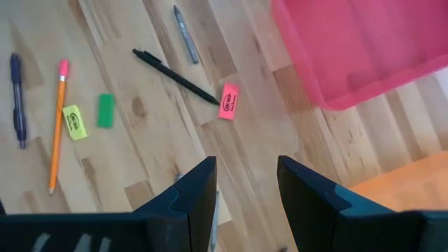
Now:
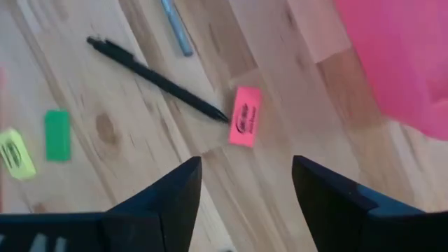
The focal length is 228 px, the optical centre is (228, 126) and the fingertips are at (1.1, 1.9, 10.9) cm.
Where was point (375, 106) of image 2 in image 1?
[306, 98]
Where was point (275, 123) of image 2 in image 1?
[247, 105]
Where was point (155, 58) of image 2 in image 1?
[174, 64]
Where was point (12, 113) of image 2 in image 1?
[75, 93]
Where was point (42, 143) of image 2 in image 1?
[94, 115]
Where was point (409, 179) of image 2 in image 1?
[326, 142]
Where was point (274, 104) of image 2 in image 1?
[246, 94]
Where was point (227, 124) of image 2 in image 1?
[217, 106]
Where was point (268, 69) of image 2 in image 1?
[243, 73]
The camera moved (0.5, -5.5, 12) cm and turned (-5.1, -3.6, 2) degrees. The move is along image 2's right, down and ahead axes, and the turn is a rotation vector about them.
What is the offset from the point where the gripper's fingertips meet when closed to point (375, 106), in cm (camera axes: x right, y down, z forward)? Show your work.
Same point in image 1: (306, 98)
Lens distortion: small
Corrected for the turn = (306, 98) rotated by (5.1, 3.6, -2) degrees = (322, 73)
Disparity in x = 322 - 375 = -53 px
Pixels from centre = 322 - 228 = 94 px
Depth = (focal length × move right - pixels from centre × move ahead) / disparity = (228 × 0.5 - 94 × 12) / (-53) = (114 - 1128) / (-53) = -1014 / (-53) = 19.1 cm
Right of the camera = (x - centre x) × depth / focal length = (375 - 228) × 19.1 / 228 = 12.3 cm
Down from the camera = (y - centre y) × depth / focal length = (106 - 126) × 19.1 / 228 = -1.7 cm
From the fingertips = (right, down, depth) - fingertips = (12.3, -1.7, 19.1) - (1.1, 1.9, 10.9) = (11.2, -3.6, 8.2) cm
Between the fingers? no
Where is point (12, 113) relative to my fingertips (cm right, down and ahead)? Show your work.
Same point in image 1: (75, 93)
Lens distortion: small
Corrected for the turn = (75, 93) rotated by (5.1, 3.6, -2) degrees = (91, 79)
Disparity in x = 91 - 12 = 79 px
Pixels from centre = 91 - 228 = -137 px
Depth = (focal length × move right - pixels from centre × move ahead) / disparity = (228 × 0.5 - (-137) × 12) / 79 = (114 - (-1644)) / 79 = 1758 / 79 = 22.3 cm
Right of the camera ≈ -21.5 cm
Down from the camera ≈ -1.3 cm
From the fingertips = (right, down, depth) - fingertips = (-21.5, -1.3, 22.3) - (1.1, 1.9, 10.9) = (-22.6, -3.2, 11.4) cm
Between the fingers? no
